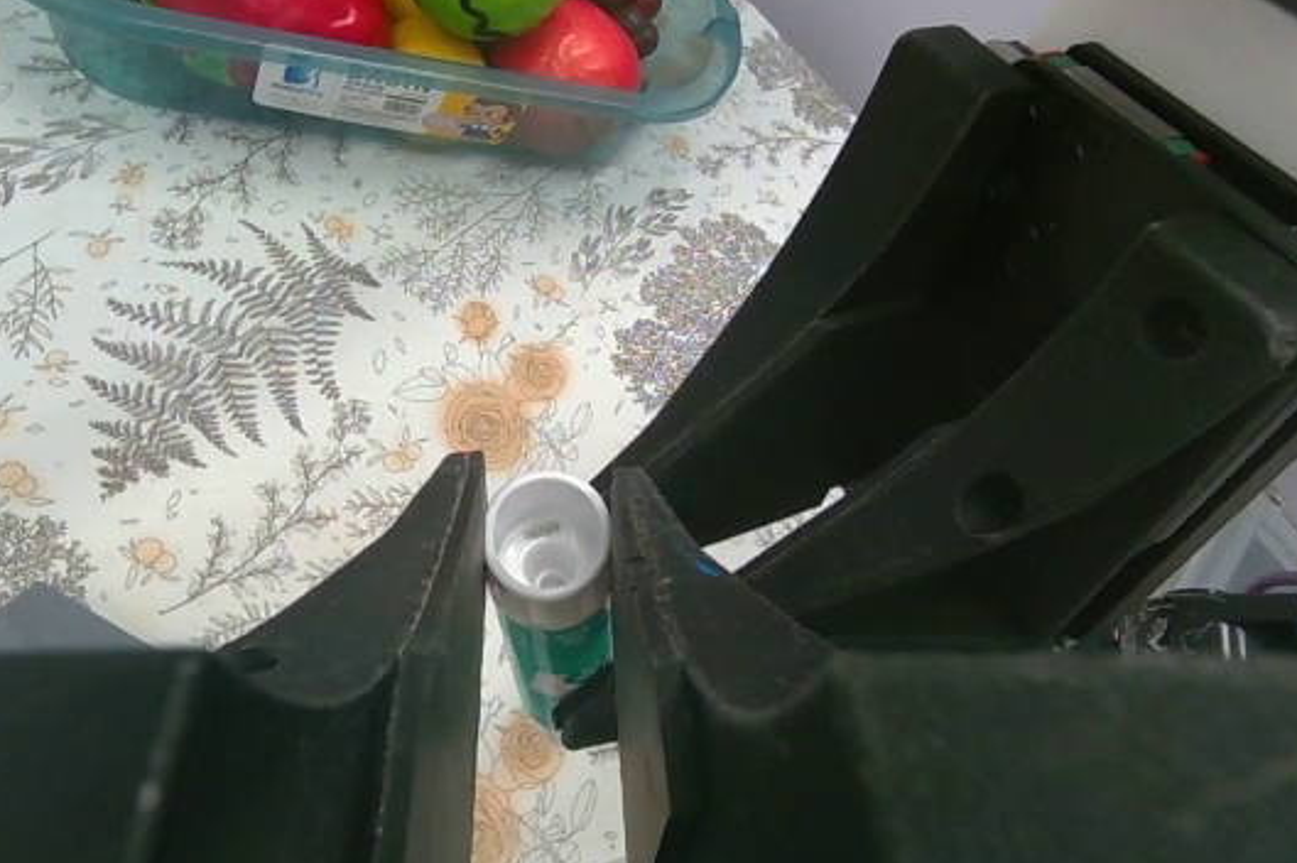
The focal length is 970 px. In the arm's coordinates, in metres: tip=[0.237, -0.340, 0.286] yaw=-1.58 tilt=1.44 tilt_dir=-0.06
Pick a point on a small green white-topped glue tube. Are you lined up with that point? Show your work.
Small green white-topped glue tube: at (547, 520)
Going straight down, the gripper lands at: (292, 755)
Gap right in the image: about -0.003 m
Gap up in the image: about -0.009 m, after correcting for the viewing angle (in raw pixels, the point is above the landing spot)
Image right, in the arm's axes = (cos(yaw), sin(yaw)) = (cos(-1.58), sin(-1.58)) = (-0.009, -1.000)
Image up, in the arm's axes = (-sin(yaw), cos(yaw)) = (1.000, -0.009)
Move = gap right * image right + gap up * image up = -0.003 * (-0.009, -1.000) + (-0.009) * (1.000, -0.009) = (-0.009, 0.003) m
Goal = tip + move = (0.237, -0.340) + (-0.009, 0.003) = (0.228, -0.337) m
Length of the move = sqrt((-0.009)^2 + 0.003^2) = 0.009 m
Lined up (within 0.02 m)? 0.009 < 0.02, so yes
